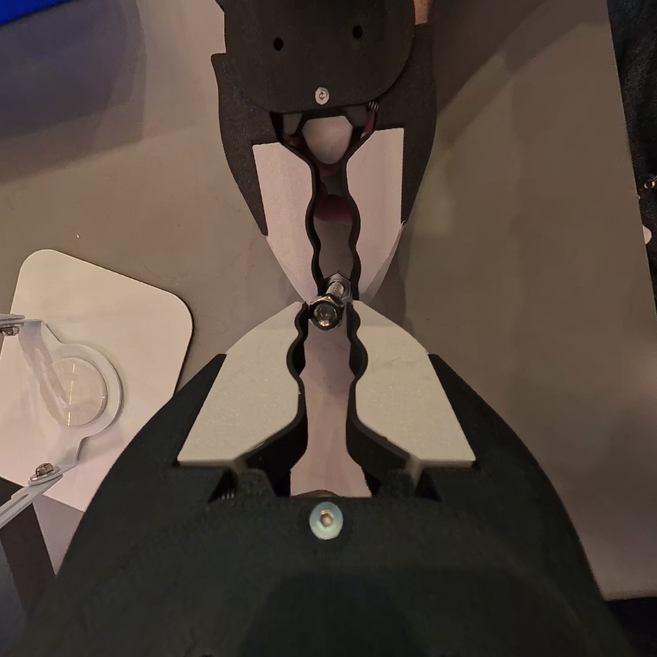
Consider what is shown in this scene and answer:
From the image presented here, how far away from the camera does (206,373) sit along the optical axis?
0.280ft

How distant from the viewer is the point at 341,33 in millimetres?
104

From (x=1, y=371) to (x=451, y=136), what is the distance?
1.462ft

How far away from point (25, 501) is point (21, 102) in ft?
1.085

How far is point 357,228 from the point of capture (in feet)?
0.475

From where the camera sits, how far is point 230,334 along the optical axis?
242 mm

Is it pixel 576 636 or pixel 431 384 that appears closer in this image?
pixel 576 636

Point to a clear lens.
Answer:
(73, 398)

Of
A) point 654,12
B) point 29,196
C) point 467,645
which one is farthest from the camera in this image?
point 29,196

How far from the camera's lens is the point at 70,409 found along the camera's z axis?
0.246 meters

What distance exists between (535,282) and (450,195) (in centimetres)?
9.6

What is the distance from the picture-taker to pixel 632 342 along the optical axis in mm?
215

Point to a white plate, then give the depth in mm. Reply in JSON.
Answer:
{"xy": [106, 337], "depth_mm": 248}

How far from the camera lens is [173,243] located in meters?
0.239

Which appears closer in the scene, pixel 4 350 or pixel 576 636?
pixel 576 636

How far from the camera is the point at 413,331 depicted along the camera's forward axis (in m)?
0.229

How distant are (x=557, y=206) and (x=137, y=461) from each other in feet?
0.960

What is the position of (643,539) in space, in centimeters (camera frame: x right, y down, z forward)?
(25.8, 17.3, 22.6)

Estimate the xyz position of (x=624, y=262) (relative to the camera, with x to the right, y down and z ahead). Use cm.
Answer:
(22.6, -5.1, 21.1)

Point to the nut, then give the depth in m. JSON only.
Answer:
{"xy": [325, 314], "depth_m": 0.142}
